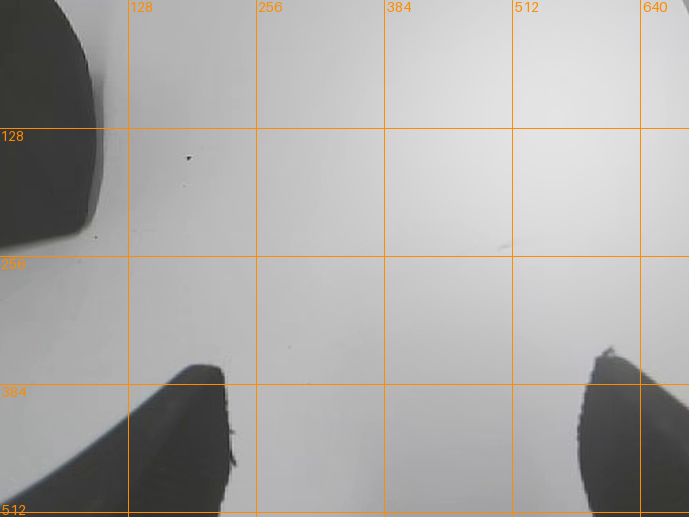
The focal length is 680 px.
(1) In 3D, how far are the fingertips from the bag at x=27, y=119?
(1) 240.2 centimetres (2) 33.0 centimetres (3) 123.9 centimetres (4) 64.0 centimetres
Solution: 2
